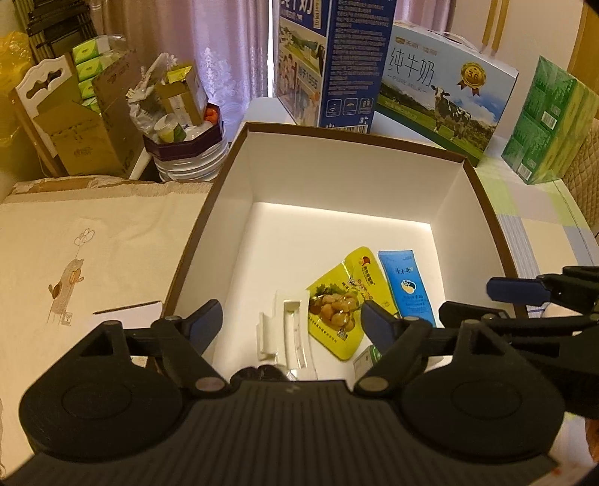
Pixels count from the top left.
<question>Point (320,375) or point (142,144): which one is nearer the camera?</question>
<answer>That's point (320,375).</answer>
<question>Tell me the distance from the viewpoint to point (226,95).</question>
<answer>It's roughly 136.5cm from the lens.</answer>
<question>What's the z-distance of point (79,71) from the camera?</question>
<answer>74.0cm from the camera.</answer>
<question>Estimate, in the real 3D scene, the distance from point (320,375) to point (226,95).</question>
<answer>approx 149.9cm</answer>
